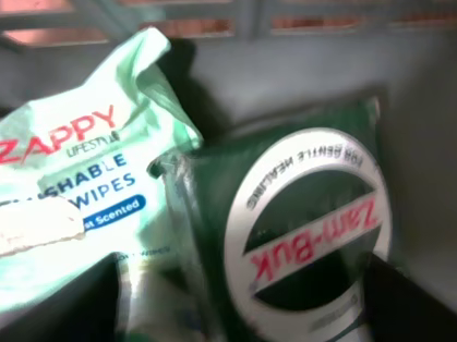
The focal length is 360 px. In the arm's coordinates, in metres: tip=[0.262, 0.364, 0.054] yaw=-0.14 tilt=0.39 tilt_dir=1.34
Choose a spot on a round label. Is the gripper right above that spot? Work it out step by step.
Round label: pixel (309, 216)
Where the gripper would land: (234, 271)
Error right in the picture ≈ 0.020 m
Error up in the picture ≈ 0.016 m
Picture right, in the arm's axes = (cos(yaw), sin(yaw)) = (cos(-0.14), sin(-0.14)) = (0.990, -0.140)
Picture up, in the arm's axes = (-sin(yaw), cos(yaw)) = (0.140, 0.990)
Move = error right * picture right + error up * picture up = 0.020 * (0.990, -0.140) + 0.016 * (0.140, 0.990) = (0.022, 0.013) m
Target = tip + move = (0.262, 0.364) + (0.022, 0.013) = (0.284, 0.377) m
Distance to move = sqrt(0.022^2 + 0.013^2) = 0.026 m
Lined up (within 0.02 m)? 0.026 >= 0.02, so no
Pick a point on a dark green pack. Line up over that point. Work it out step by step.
Dark green pack: pixel (277, 194)
Where the gripper would land: (234, 271)
Error right in the picture ≈ 0.011 m
Error up in the picture ≈ 0.023 m
Picture right, in the arm's axes = (cos(yaw), sin(yaw)) = (cos(-0.14), sin(-0.14)) = (0.990, -0.140)
Picture up, in the arm's axes = (-sin(yaw), cos(yaw)) = (0.140, 0.990)
Move = error right * picture right + error up * picture up = 0.011 * (0.990, -0.140) + 0.023 * (0.140, 0.990) = (0.014, 0.021) m
Target = tip + move = (0.262, 0.364) + (0.014, 0.021) = (0.276, 0.385) m
Distance to move = sqrt(0.014^2 + 0.021^2) = 0.025 m
Lined up before moving (within 0.02 m)? 0.025 >= 0.02, so no
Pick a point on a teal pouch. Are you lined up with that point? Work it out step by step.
Teal pouch: pixel (40, 199)
Where the gripper would land: (234, 271)
Error right in the picture ≈ -0.051 m
Error up in the picture ≈ 0.019 m
Picture right, in the arm's axes = (cos(yaw), sin(yaw)) = (cos(-0.14), sin(-0.14)) = (0.990, -0.140)
Picture up, in the arm's axes = (-sin(yaw), cos(yaw)) = (0.140, 0.990)
Move = error right * picture right + error up * picture up = -0.051 * (0.990, -0.140) + 0.019 * (0.140, 0.990) = (-0.048, 0.026) m
Target = tip + move = (0.262, 0.364) + (-0.048, 0.026) = (0.214, 0.390) m
Distance to move = sqrt((-0.048)^2 + 0.026^2) = 0.055 m
Lined up (within 0.02 m)? 0.055 >= 0.02, so no
